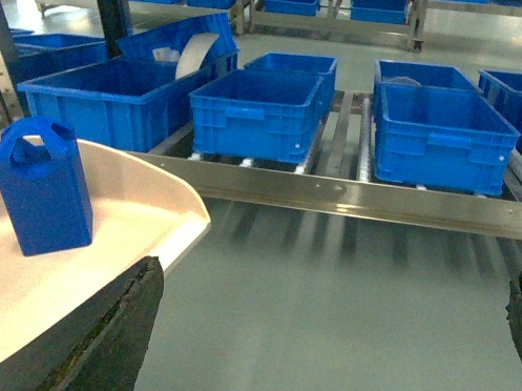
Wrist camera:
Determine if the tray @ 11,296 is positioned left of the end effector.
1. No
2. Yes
2. Yes
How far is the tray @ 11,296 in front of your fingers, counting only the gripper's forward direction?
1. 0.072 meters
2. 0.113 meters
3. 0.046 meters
2. 0.113 meters
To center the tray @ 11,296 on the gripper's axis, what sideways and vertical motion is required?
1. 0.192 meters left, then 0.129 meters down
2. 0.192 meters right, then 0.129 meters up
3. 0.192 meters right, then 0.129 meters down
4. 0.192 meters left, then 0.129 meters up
1. 0.192 meters left, then 0.129 meters down
